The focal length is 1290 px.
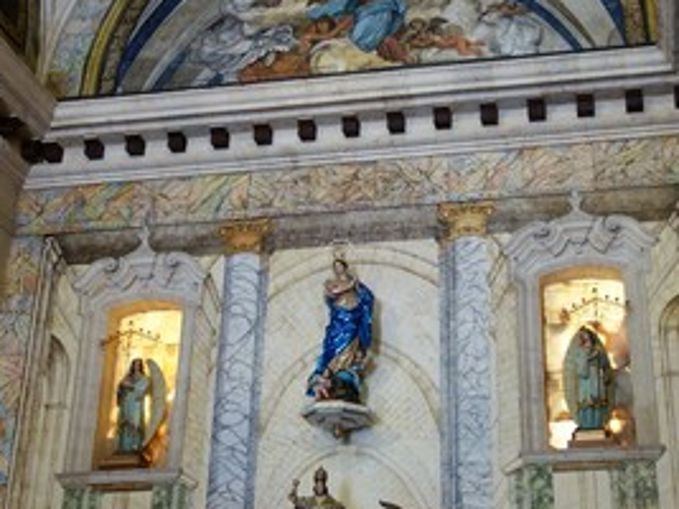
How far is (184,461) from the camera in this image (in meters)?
11.3

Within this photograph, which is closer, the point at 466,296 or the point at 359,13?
the point at 466,296

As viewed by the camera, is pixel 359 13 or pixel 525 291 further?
pixel 359 13

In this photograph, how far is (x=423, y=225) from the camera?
11.8 meters

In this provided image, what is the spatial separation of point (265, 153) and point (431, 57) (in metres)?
2.12

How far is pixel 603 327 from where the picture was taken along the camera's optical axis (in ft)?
37.1

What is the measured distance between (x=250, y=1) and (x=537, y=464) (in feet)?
20.9

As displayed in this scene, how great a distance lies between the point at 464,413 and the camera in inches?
430

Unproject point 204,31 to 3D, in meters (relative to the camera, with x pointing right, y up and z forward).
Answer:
(-1.48, 2.45, 14.15)

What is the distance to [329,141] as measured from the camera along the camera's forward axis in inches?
480

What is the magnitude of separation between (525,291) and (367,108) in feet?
7.46

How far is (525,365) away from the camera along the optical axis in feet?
36.0

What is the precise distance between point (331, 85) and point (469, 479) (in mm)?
3856

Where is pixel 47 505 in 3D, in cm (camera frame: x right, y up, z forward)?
(-254, -218, 1142)

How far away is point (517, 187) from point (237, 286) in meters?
2.71

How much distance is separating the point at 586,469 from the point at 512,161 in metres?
2.94

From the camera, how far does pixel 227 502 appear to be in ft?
36.1

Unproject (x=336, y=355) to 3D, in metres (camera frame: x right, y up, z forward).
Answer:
(-0.02, -0.87, 11.17)

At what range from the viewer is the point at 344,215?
39.2ft

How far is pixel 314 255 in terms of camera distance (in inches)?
469
